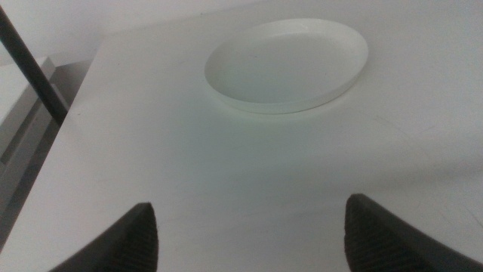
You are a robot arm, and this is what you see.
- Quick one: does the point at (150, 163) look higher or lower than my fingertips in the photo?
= Higher.
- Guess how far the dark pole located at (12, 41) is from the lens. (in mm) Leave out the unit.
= 360
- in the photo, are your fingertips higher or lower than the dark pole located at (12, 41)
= Lower.
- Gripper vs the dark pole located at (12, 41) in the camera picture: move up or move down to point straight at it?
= up
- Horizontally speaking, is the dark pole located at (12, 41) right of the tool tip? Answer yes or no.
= No.
